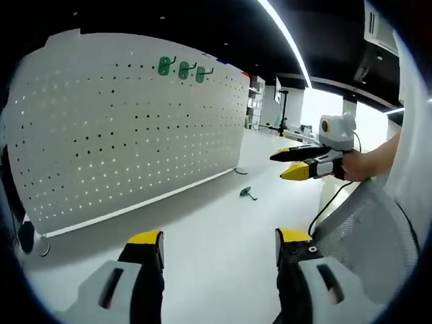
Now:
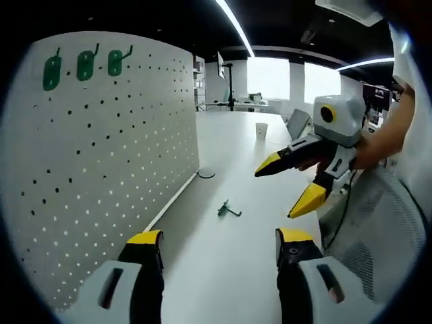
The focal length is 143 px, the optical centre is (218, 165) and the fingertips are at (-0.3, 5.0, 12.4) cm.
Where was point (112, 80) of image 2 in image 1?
[180, 81]
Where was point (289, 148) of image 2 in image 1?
[298, 147]
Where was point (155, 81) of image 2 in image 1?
[215, 91]
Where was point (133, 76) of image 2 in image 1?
[196, 83]
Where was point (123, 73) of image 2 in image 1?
[188, 79]
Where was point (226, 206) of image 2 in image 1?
[247, 191]
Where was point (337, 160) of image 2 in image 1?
[324, 156]
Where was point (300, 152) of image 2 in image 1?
[304, 150]
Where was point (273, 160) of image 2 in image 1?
[283, 150]
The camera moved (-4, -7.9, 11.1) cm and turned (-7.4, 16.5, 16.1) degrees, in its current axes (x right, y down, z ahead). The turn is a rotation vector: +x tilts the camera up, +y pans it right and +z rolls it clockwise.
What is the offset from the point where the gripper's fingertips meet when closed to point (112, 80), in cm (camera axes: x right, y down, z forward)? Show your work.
In image 1: (180, 81)
Lens distortion: too large to triangulate
Estimated depth ~ 13.4 cm
Right of the camera ~ -15.0 cm
Down from the camera ~ -12.0 cm
From the fingertips = (right, down, depth) - fingertips = (-15.0, -12.0, 13.4) - (-0.3, 5.0, 12.4) = (-14.7, -17.0, 1.0) cm
Between the fingers? no
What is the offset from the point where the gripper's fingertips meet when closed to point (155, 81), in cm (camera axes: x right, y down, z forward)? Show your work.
In image 1: (215, 91)
Lens distortion: too large to triangulate
Estimated depth ~ 21.8 cm
Right of the camera ~ -11.8 cm
Down from the camera ~ -15.8 cm
From the fingertips = (right, down, depth) - fingertips = (-11.8, -15.8, 21.8) - (-0.3, 5.0, 12.4) = (-11.5, -20.8, 9.4) cm
Between the fingers? no
